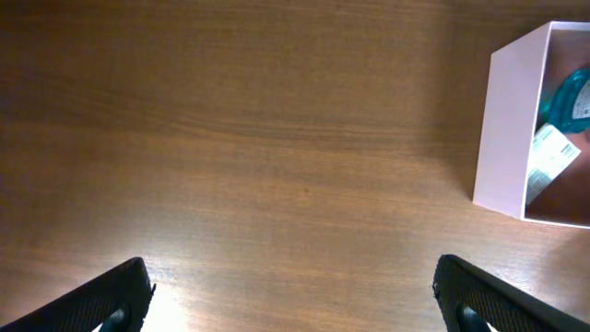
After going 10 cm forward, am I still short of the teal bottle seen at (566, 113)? yep
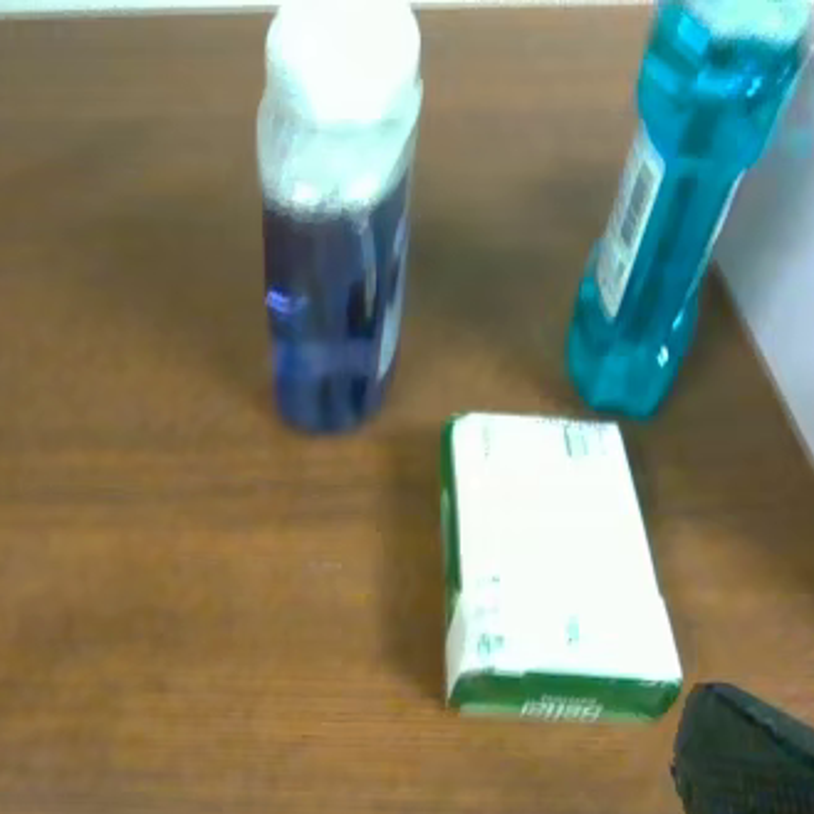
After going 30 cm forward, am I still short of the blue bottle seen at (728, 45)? nope
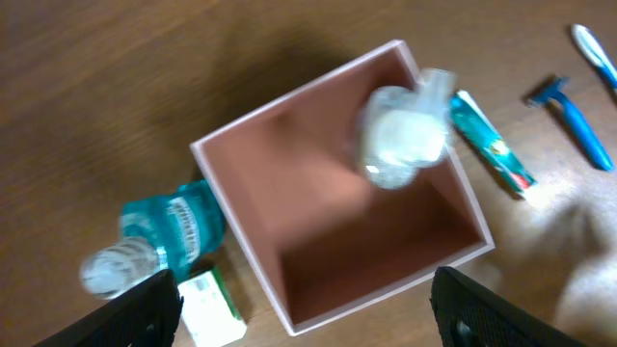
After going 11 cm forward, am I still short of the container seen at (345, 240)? yep
